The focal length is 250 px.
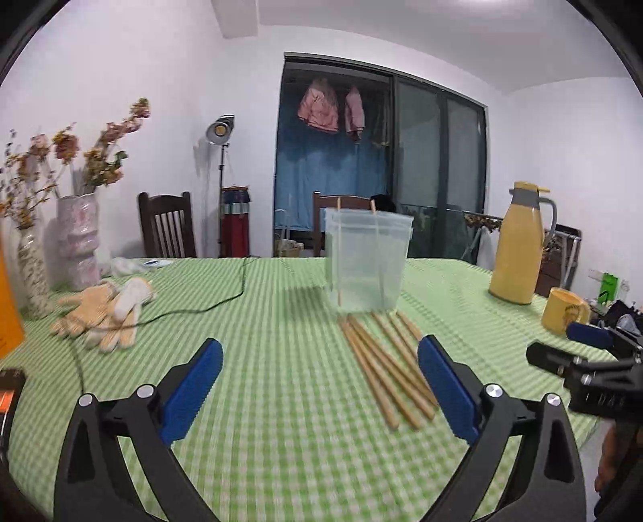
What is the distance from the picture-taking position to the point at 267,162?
187.5 cm

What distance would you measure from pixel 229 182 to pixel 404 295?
169.8cm

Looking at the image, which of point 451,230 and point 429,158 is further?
point 451,230

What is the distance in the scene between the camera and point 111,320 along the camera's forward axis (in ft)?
0.945

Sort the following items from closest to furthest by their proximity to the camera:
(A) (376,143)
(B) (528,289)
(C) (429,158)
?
(B) (528,289) → (C) (429,158) → (A) (376,143)

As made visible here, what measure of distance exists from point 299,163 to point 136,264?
290.9cm

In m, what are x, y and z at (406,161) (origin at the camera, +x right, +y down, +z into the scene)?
(0.873, -1.086, 2.181)

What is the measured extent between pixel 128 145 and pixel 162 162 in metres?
0.362

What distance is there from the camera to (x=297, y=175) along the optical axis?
315.2 cm

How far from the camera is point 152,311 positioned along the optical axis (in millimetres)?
376

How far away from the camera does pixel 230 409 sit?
20.9 centimetres

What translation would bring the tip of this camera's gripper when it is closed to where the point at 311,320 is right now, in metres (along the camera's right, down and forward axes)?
(-0.012, 0.048, 0.274)

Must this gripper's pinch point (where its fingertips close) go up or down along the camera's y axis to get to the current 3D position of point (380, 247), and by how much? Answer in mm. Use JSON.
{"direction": "up", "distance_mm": 75}

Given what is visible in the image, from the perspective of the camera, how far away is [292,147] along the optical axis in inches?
117.81

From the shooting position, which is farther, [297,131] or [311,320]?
[297,131]

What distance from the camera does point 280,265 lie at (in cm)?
70.7

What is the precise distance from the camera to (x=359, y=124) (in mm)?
2342

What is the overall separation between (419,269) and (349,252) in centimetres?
43.0

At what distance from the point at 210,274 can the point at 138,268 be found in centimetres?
23.4

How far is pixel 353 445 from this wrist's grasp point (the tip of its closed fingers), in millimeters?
133

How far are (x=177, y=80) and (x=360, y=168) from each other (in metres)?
2.644

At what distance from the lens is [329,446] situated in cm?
17.6

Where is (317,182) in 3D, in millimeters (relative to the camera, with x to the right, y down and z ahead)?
(-20, -1198, 3214)

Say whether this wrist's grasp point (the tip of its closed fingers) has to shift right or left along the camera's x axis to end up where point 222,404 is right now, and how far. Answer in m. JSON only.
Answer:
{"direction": "left", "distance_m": 0.099}

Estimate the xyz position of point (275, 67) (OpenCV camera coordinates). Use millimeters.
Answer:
(-384, -1807, 1616)

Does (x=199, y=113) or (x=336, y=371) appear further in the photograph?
(x=199, y=113)

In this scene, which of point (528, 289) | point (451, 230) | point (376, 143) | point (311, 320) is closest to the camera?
point (311, 320)
